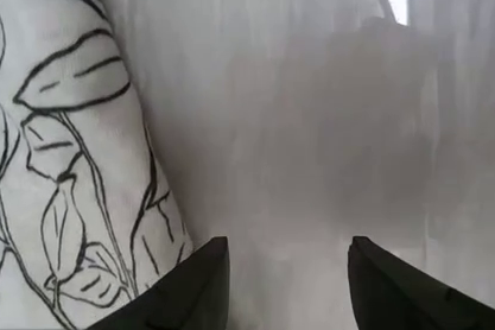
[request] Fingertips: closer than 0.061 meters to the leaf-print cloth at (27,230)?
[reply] no
